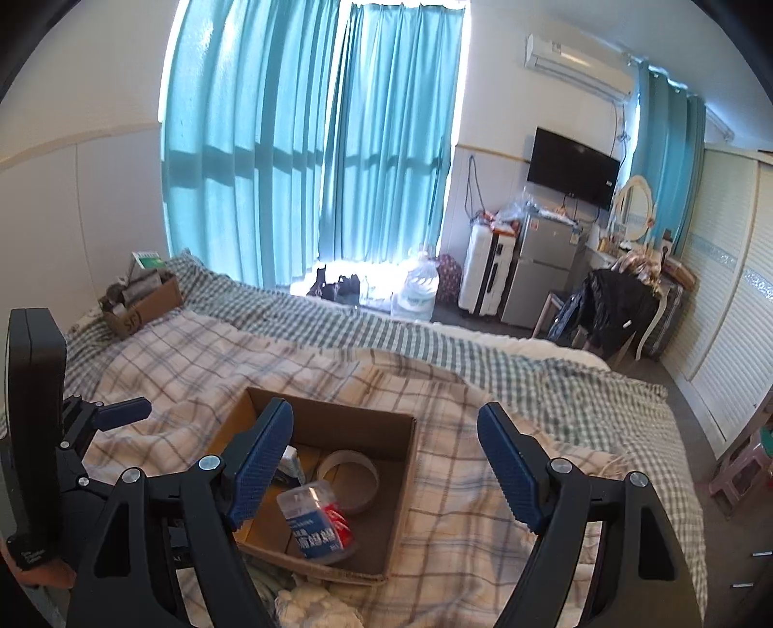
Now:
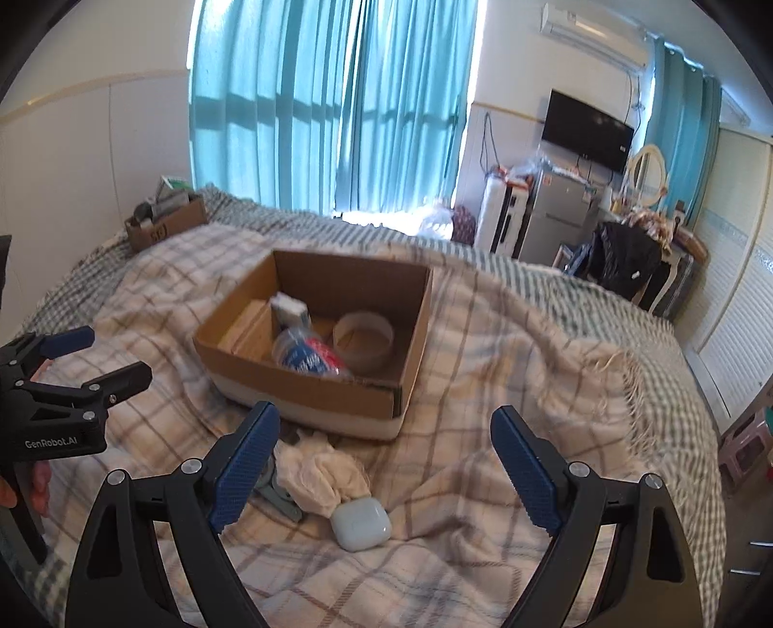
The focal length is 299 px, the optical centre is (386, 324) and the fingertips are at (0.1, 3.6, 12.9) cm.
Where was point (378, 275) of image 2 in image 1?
[360, 423]
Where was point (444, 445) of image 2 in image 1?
[429, 589]
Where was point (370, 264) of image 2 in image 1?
[354, 411]
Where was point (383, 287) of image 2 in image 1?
[367, 432]
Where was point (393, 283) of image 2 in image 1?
[379, 430]
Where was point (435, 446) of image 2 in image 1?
[421, 590]
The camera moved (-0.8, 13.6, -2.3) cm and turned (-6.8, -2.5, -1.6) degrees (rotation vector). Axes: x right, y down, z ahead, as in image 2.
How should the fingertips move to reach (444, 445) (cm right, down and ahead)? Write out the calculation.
In image 1: (429, 589)
Lens distortion: too large to triangulate
Estimated depth ≈ 27.8 cm
Right of the camera ≈ 5.8 cm
Down from the camera ≈ 12.2 cm
From the fingertips = (right, down, depth) - fingertips = (5.8, 12.2, 27.8) - (0.1, 3.6, 12.9) = (5.7, 8.6, 14.9) cm
Between the fingers? no
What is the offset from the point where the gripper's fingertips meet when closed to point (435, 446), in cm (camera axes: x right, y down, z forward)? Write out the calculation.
In image 1: (421, 590)
Lens distortion: too large to triangulate
Estimated depth ≈ 27.9 cm
Right of the camera ≈ 4.9 cm
Down from the camera ≈ 12.3 cm
From the fingertips = (right, down, depth) - fingertips = (4.9, 12.3, 27.9) - (0.1, 3.6, 12.9) = (4.8, 8.7, 15.0) cm
Between the fingers? no
